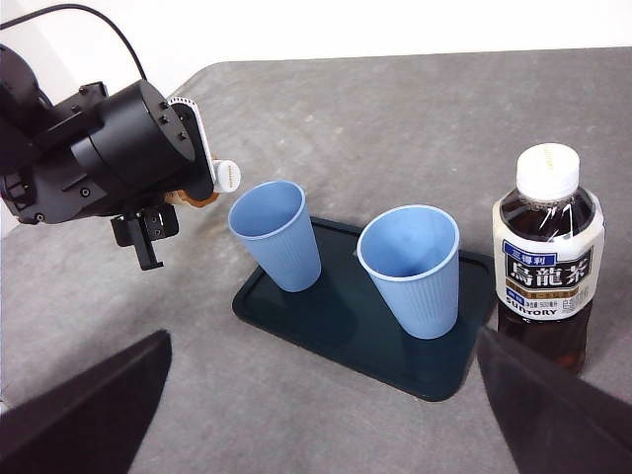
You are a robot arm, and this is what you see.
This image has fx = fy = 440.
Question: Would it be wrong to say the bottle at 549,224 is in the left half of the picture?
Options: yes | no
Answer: yes

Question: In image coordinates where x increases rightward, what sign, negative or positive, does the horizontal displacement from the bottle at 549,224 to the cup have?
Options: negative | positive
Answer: negative

